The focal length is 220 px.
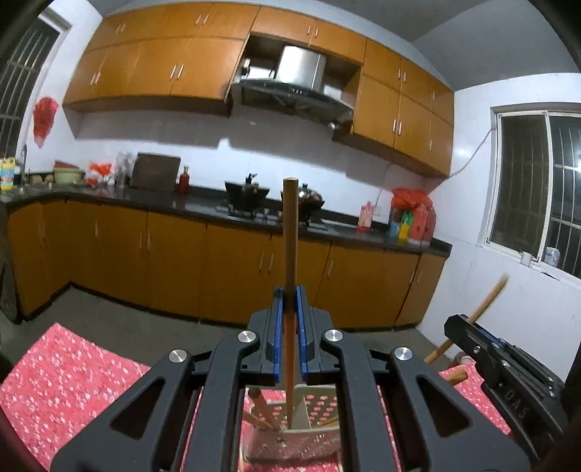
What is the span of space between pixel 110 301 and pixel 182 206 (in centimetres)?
92.7

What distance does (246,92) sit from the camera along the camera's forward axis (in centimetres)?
131.3

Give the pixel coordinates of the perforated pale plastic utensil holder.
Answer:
(291, 436)

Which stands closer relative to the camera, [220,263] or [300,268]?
[220,263]

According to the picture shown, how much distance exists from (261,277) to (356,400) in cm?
132.8

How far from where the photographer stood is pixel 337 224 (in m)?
1.87

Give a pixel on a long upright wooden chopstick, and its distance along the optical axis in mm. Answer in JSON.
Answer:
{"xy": [291, 236], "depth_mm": 100}

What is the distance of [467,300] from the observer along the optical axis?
1330 mm

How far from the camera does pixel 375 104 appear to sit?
142.0 centimetres

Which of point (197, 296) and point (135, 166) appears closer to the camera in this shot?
point (197, 296)

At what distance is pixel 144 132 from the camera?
57.76 inches

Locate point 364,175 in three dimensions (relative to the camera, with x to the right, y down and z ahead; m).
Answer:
(0.680, -0.554, 1.922)

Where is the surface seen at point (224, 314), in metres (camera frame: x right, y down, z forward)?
(-0.430, 0.516, 1.362)

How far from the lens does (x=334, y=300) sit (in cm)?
149.2

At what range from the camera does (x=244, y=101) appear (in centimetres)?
150.4

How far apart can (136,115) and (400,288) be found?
2.68 m

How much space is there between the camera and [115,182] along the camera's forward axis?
56.27 inches

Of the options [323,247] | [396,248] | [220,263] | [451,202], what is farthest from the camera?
[451,202]

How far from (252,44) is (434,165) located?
1861 mm
